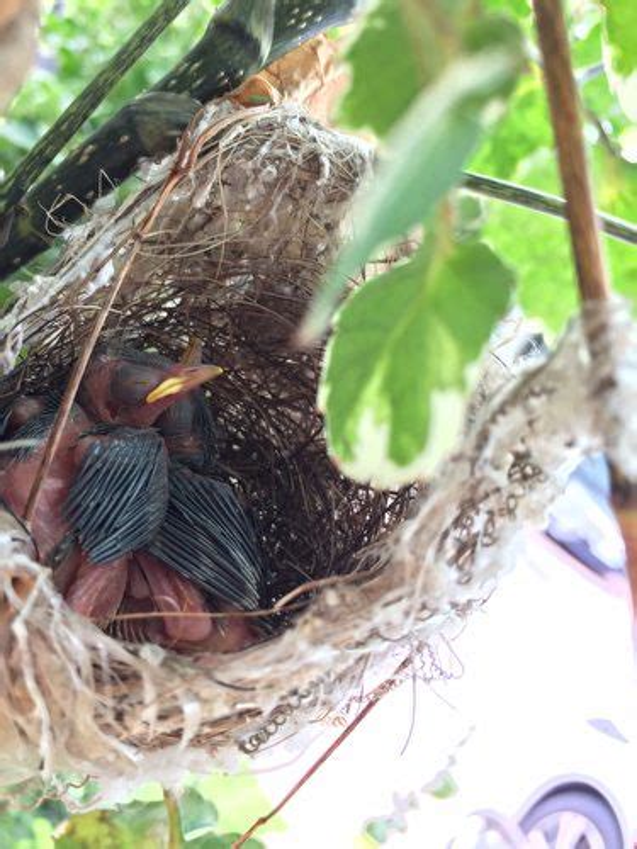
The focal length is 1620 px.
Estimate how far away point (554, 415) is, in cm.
20.4
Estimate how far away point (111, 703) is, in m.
0.249
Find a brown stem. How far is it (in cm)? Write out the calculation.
Pixel: (116, 287)
Edge pixels: (24, 518), (255, 107)
Apparent span = √((255 − 24)² + (518 − 107)²) = 471 px
Real span ≈ 8.3 cm
Depth = focal length × real span / apparent span = 1620 × 8.3 / 471 = 28.5 cm
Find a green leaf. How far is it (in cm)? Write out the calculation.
Pixel: (420, 165)
Edge pixels: (301, 335), (508, 33)
Apparent span = √((508 − 301)² + (335 − 33)²) = 366 px
Real span ≈ 3.8 cm
Depth = focal length × real span / apparent span = 1620 × 3.8 / 366 = 16.8 cm
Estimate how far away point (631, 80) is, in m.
0.237
